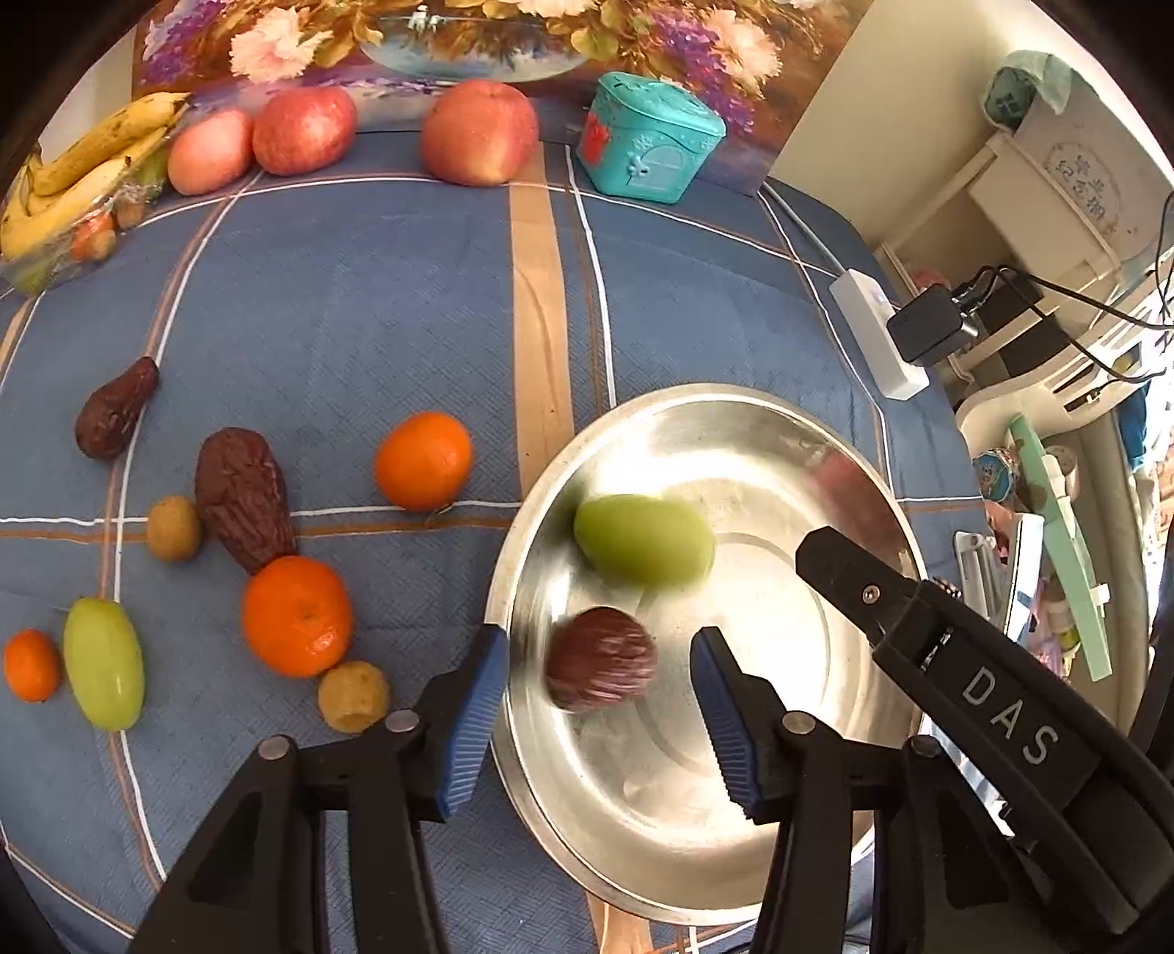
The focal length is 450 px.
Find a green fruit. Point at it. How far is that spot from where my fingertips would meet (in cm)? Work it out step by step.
Where the fingertips would meet: at (593, 632), depth ~ 13.1 cm
Green fruit: at (650, 541), depth ~ 15.1 cm
Forward = object depth - fingertip depth = 15.1 - 13.1 = 2.0 cm
Right of the fingertips ~ 1.9 cm
Down from the fingertips ~ -2.6 cm
Distance = sqrt(forward**2 + right**2 + down**2) = sqrt(2.0**2 + 1.9**2 + (-2.6)**2) = 3.8 cm
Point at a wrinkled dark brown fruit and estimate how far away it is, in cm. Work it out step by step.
Position in the image: (601, 660)
Edges: (545, 668), (655, 645)
Size in the image = sqrt((655 - 545)**2 + (668 - 645)**2) = 112 px
True size ~ 3.6 cm
Depth = focal length * true size / size in the image = 450 * 3.6 / 112 = 14.5 cm
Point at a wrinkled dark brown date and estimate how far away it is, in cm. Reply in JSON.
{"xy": [242, 505], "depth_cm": 11.7}
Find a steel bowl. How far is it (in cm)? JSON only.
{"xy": [621, 793], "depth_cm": 15.1}
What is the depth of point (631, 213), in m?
0.253
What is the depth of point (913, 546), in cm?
20.2
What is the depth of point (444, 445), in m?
0.142
